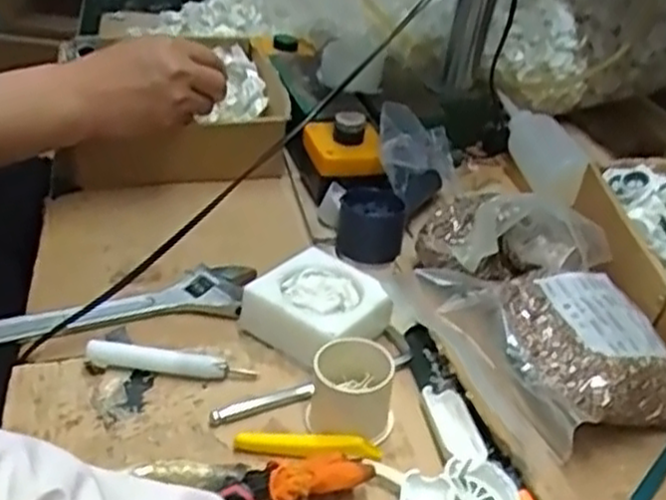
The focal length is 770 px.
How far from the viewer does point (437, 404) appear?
52.7 centimetres

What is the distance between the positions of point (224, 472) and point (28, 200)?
1.355ft

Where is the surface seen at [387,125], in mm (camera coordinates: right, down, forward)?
(51, -116, 718)

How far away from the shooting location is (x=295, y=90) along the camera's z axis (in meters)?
0.786

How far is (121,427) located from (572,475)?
286 millimetres

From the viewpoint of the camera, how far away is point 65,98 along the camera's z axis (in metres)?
0.614

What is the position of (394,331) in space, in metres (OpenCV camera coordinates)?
(0.047, 0.062, 0.590)

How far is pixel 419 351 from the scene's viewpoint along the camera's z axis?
581mm

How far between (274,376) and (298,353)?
29 mm

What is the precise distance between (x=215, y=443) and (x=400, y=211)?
257 mm

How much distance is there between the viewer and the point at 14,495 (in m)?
0.237

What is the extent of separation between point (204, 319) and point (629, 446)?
0.314 metres

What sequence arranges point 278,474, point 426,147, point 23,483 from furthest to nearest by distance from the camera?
point 426,147 → point 278,474 → point 23,483

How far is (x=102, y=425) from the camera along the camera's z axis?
0.490m

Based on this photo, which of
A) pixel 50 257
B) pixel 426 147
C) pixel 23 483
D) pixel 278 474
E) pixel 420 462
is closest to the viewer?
pixel 23 483

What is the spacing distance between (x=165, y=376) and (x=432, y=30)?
52.0 cm

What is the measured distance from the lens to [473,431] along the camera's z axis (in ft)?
1.693

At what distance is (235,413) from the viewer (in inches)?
19.92

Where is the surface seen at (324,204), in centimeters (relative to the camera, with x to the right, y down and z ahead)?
(-0.8, -4.1, 69.5)

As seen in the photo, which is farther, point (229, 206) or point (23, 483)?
point (229, 206)

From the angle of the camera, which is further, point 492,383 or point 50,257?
point 50,257

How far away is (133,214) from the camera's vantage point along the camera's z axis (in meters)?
0.687

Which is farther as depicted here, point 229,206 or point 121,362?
point 229,206
